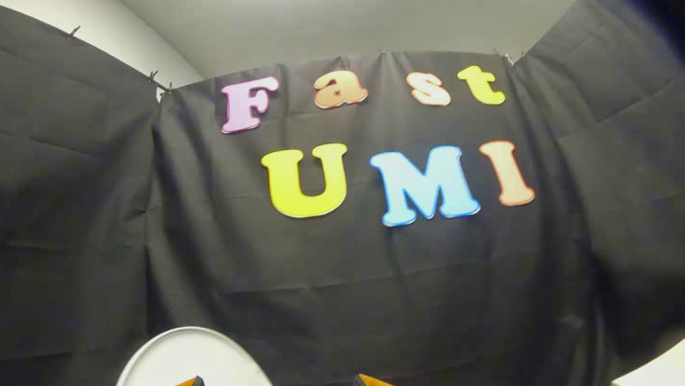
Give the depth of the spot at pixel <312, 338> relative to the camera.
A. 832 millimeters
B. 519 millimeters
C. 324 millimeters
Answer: A
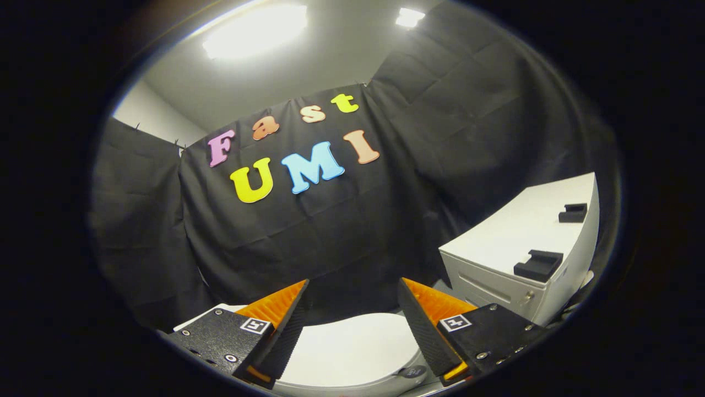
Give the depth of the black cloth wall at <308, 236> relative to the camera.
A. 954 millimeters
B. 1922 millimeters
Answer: A
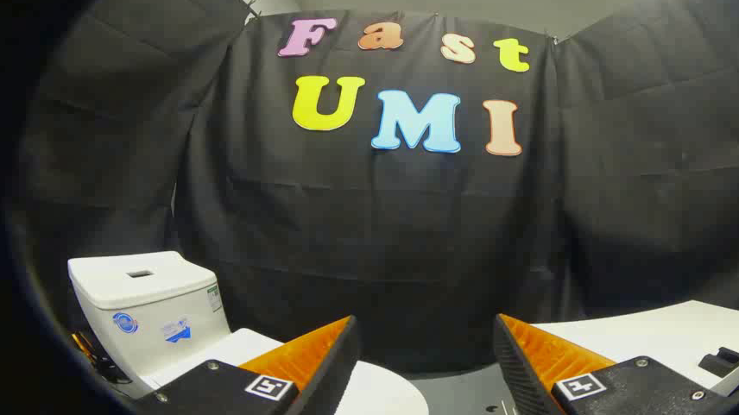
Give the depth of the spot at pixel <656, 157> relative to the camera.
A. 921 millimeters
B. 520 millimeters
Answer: B
